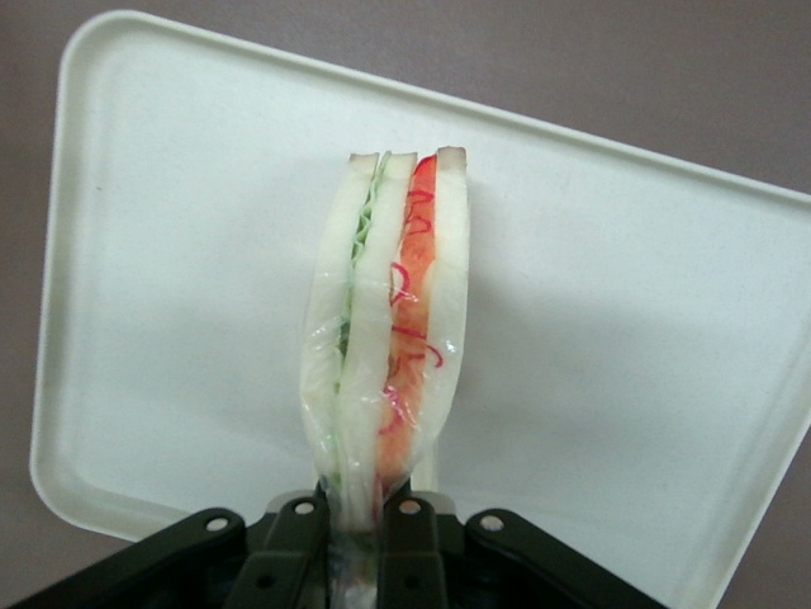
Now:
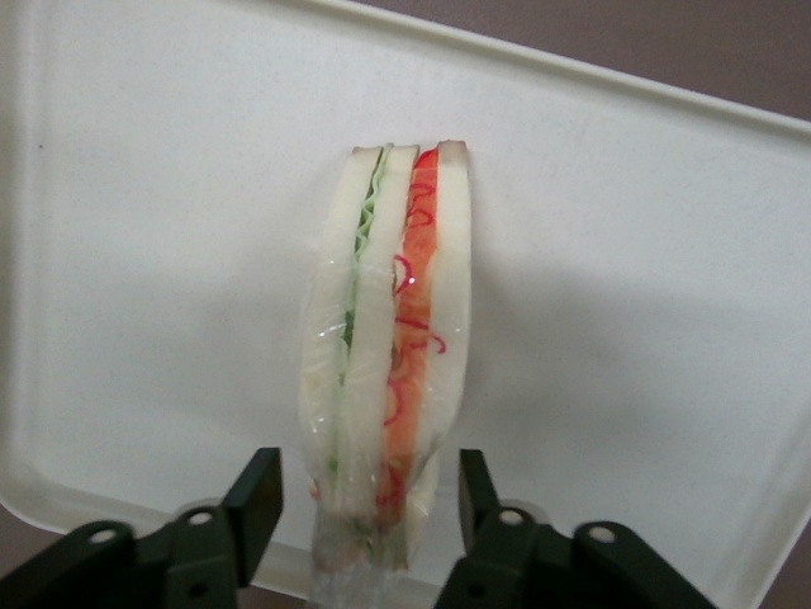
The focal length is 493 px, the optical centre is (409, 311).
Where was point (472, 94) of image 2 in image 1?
[473, 150]
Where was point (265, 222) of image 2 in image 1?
[293, 255]
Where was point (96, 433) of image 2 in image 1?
[134, 441]
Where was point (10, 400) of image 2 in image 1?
[58, 410]
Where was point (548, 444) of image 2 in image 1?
[538, 450]
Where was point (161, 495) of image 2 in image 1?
[191, 497]
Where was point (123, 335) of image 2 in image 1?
[163, 353]
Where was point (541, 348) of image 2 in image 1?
[532, 365]
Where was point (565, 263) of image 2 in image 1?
[553, 292]
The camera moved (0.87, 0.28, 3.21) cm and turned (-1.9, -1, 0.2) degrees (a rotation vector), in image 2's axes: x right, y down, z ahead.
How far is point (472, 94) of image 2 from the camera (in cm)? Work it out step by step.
Match in image 1: (473, 150)
Lens distortion: small
With the camera's turn undone = (473, 150) rotated by (1.9, 1, -0.2) degrees = (482, 131)
Parallax in y = 131 - 94 = 37 px
Pixels from centre = 131 - 311 = -180 px
Depth = (focal length × move down - pixels from centre × move ahead) / parallax = (493 × 0.28 - (-180) × 3.21) / 37 = (138.04 - (-577.8)) / 37 = 715.84 / 37 = 19.3 cm
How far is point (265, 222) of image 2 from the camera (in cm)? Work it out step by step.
Match in image 1: (293, 255)
Lens distortion: small
With the camera's turn undone = (293, 255) rotated by (1.9, 1, -0.2) degrees = (301, 239)
Parallax in x = 301 - 265 = 36 px
Pixels from centre = 301 - 409 = -108 px
Depth = (focal length × move right - pixels from centre × move ahead) / parallax = (493 × 0.87 - (-108) × 3.21) / 36 = (428.91 - (-346.68)) / 36 = 775.59 / 36 = 21.5 cm
